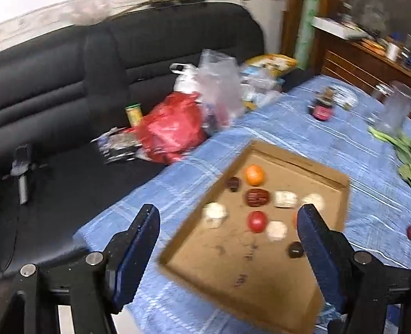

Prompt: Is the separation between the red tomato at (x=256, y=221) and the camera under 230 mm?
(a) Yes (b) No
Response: b

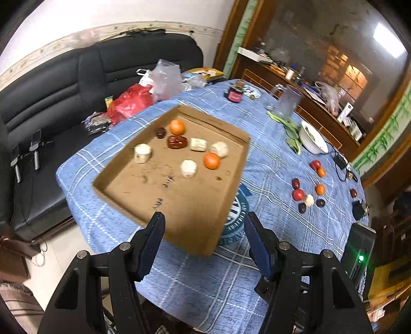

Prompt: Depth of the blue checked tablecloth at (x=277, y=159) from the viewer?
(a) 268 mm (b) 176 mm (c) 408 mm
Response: c

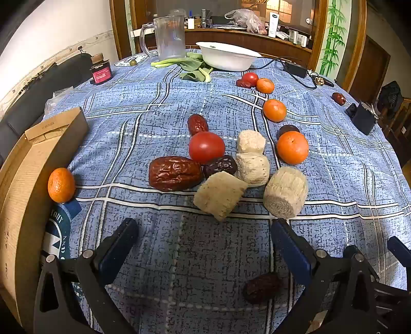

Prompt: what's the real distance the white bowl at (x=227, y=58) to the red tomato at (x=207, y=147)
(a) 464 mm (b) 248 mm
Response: b

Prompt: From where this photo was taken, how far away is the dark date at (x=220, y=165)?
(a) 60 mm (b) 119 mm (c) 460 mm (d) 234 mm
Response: b

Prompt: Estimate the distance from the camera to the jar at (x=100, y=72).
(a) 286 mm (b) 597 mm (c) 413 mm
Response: a

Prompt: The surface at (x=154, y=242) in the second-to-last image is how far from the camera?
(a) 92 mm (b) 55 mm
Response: a

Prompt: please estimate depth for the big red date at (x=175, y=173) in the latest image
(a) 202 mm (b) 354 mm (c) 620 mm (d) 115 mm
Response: d

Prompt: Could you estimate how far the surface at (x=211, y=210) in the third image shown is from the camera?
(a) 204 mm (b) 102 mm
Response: b

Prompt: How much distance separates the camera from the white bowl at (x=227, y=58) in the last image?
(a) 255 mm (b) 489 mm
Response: a

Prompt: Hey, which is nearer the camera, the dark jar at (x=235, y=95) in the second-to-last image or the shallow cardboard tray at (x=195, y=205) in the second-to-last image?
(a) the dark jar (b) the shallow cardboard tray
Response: b

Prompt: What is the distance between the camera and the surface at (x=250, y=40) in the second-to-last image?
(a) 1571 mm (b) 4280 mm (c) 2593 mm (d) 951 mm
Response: d

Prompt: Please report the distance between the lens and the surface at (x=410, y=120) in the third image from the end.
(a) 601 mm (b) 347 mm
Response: a

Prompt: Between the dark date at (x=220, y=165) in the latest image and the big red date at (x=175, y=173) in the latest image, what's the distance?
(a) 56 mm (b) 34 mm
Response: b

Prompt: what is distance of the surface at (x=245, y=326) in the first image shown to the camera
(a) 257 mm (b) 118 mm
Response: a

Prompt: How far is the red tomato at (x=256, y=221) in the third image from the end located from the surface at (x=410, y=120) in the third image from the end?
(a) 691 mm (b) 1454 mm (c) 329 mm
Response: a

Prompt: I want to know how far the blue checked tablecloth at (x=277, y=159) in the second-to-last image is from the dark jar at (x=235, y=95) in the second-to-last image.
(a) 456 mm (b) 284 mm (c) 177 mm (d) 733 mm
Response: b

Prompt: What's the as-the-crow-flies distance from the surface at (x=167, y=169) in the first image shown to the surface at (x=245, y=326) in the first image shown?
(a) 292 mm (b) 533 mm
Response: a

